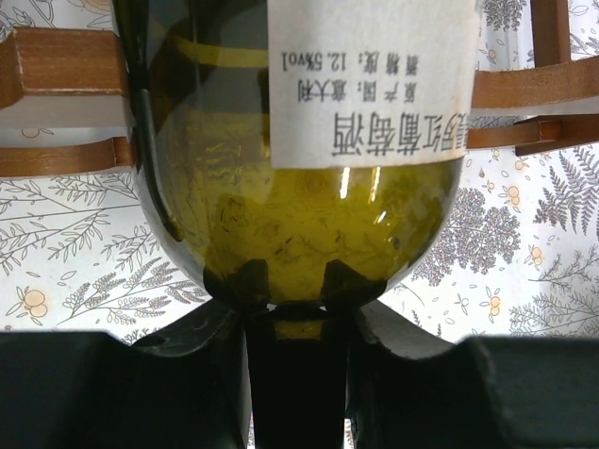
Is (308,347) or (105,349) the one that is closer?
(105,349)

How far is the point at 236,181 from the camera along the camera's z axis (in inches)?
2.67

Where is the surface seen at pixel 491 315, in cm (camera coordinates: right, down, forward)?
(16.5, 7.8, 31.1)

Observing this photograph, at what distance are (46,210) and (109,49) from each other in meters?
0.169

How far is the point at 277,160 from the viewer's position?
6.5cm

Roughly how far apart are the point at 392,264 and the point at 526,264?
303 mm

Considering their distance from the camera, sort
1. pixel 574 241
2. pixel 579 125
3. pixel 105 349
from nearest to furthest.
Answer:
1. pixel 105 349
2. pixel 579 125
3. pixel 574 241

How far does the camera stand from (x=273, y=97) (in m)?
0.062

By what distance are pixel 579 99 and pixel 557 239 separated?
9.16 inches

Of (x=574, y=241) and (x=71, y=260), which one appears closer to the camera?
(x=71, y=260)

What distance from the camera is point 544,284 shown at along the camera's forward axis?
32.8 centimetres

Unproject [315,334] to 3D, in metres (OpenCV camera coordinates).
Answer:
(0.004, 0.027, 0.091)

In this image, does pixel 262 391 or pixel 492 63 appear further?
pixel 492 63

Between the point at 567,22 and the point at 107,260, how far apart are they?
14.49 inches

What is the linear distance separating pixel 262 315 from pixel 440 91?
6.1 centimetres

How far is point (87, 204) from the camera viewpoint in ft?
0.731

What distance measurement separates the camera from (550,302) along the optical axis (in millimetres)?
330

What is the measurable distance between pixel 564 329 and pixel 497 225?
125 millimetres

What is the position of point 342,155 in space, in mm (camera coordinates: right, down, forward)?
(8, -12, 66)

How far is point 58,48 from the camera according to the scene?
8.5 centimetres

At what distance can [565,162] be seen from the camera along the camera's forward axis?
0.334 metres

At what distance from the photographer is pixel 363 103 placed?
0.208ft

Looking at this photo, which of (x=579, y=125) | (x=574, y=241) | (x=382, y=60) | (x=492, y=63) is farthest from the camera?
(x=574, y=241)
